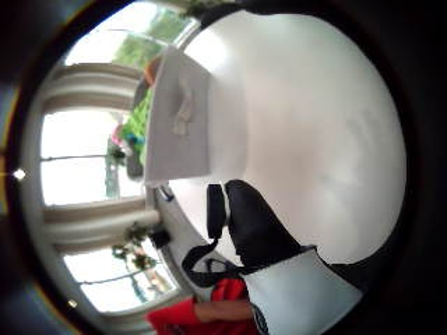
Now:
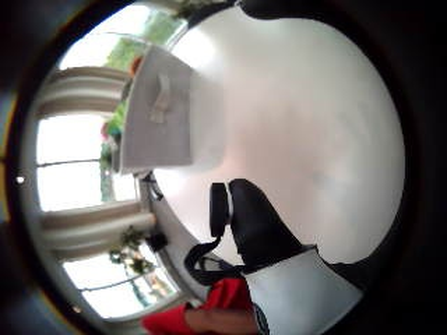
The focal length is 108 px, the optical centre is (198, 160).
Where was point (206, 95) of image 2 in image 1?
[226, 106]
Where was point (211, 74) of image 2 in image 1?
[232, 83]
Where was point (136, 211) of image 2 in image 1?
[141, 207]
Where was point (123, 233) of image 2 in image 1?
[127, 229]
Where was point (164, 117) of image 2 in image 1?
[186, 128]
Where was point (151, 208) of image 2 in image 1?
[156, 205]
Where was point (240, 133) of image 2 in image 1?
[262, 150]
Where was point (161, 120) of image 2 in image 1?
[183, 131]
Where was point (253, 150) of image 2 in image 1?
[273, 168]
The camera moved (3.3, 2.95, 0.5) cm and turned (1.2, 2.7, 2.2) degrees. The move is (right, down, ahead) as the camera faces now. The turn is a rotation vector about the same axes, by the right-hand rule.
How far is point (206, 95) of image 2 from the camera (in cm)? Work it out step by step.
In image 1: (226, 106)
Lens distortion: too large to triangulate
Depth ≈ 23.6 cm
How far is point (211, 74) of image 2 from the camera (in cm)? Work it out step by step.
In image 1: (232, 83)
Lens distortion: too large to triangulate
Depth ≈ 22.3 cm
